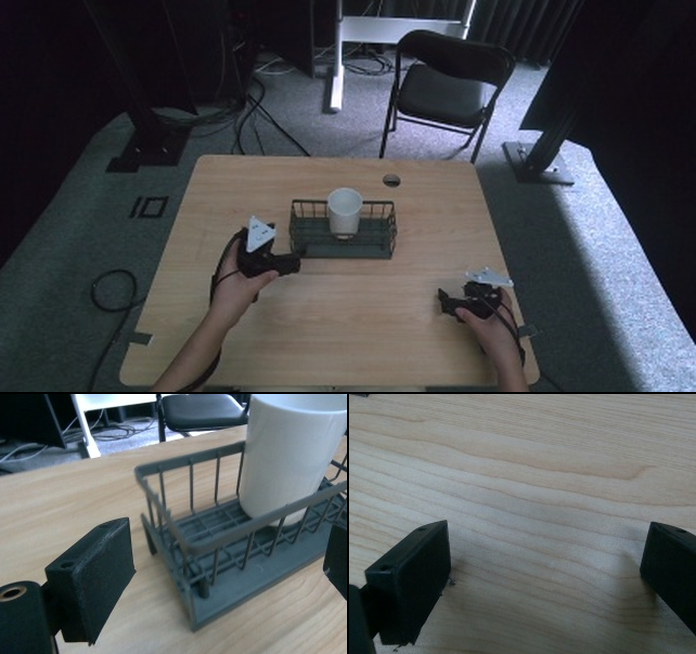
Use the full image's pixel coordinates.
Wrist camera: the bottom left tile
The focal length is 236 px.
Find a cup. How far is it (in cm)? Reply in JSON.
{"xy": [292, 454], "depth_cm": 16.0}
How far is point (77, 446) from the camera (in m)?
1.69
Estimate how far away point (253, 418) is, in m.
0.17
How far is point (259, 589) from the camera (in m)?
0.20
